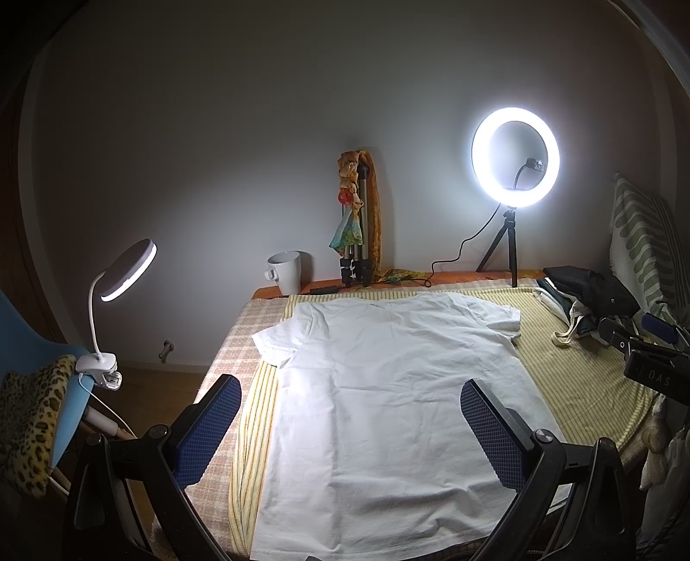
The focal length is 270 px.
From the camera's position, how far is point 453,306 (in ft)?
1.757

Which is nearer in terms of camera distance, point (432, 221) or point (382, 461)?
point (382, 461)

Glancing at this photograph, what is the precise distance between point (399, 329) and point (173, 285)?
28.31 inches

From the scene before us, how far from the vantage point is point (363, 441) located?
0.979 feet

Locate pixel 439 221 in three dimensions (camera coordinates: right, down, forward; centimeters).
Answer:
(24.1, -20.2, 65.0)

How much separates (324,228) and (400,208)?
0.201m

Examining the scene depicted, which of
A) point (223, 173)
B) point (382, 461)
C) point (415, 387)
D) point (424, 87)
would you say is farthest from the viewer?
point (223, 173)

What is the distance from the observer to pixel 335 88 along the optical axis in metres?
0.484

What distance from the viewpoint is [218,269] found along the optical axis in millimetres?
712

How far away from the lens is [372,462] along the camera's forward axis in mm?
270

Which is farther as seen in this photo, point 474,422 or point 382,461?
point 382,461

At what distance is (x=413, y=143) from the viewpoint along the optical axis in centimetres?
55.2

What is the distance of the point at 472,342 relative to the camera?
43.2 cm

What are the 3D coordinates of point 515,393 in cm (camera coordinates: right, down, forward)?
(25.5, 14.6, 32.7)

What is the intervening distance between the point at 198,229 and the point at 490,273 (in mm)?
855

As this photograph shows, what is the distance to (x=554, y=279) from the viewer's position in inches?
19.33

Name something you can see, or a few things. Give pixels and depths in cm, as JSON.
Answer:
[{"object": "white T-shirt", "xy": [388, 389], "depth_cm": 37.3}]

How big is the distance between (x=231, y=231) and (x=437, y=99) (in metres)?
0.638
